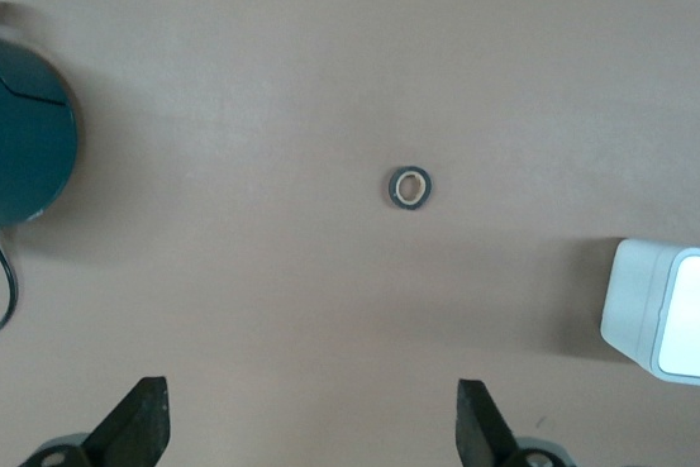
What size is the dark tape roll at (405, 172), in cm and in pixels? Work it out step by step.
True size ~ 5.4 cm
Edge pixels: (410, 166), (410, 209)
Size in the image = 209 - 166 = 43 px
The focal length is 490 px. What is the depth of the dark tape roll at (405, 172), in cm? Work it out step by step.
Distance = focal length * true size / size in the image = 490 * 5.4 / 43 = 61.5 cm
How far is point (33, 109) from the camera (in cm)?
51.2
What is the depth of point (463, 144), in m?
0.618
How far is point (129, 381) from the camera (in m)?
0.646
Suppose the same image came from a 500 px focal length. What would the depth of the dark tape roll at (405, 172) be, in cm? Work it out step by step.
Distance = focal length * true size / size in the image = 500 * 5.4 / 43 = 62.8 cm
